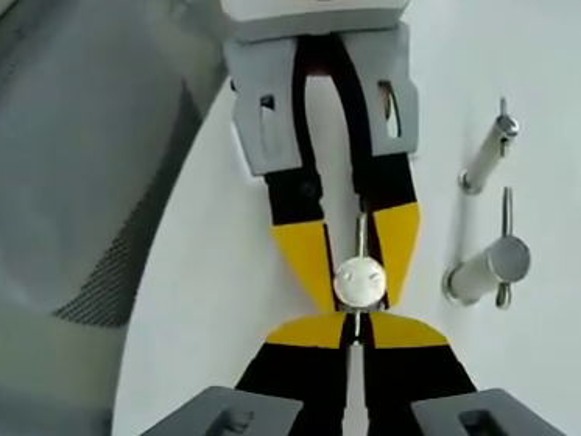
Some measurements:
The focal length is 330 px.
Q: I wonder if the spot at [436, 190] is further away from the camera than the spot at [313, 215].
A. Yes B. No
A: A
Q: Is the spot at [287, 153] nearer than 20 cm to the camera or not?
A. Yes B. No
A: A
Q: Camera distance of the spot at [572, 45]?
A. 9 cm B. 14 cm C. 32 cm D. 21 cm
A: D
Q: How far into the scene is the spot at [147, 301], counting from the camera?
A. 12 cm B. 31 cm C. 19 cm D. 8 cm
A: C
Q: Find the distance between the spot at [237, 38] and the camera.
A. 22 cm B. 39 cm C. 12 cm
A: C
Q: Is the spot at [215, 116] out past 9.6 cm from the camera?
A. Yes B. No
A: A
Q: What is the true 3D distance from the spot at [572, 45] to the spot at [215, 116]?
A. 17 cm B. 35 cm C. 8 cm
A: B
